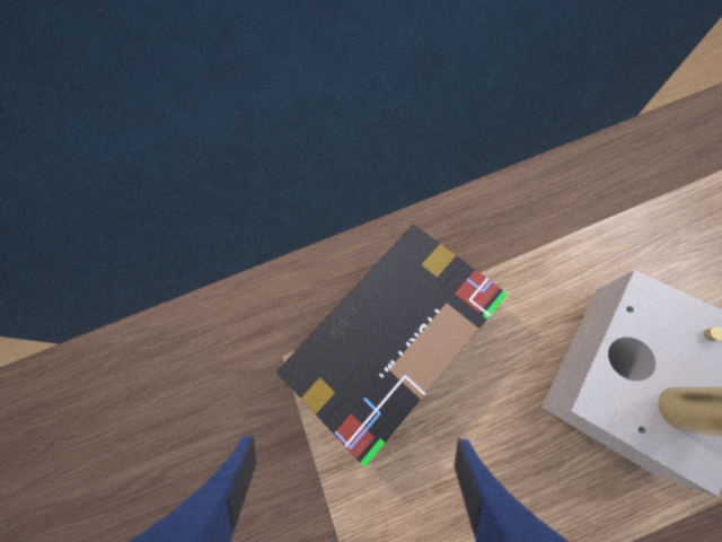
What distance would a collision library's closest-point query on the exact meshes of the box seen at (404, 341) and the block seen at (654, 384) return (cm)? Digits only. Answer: 7
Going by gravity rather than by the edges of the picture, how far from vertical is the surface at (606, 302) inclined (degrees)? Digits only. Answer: 0
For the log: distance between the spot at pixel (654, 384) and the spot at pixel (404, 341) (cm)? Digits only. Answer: 18
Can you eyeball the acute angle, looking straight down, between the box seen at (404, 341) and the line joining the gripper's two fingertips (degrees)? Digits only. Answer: 48
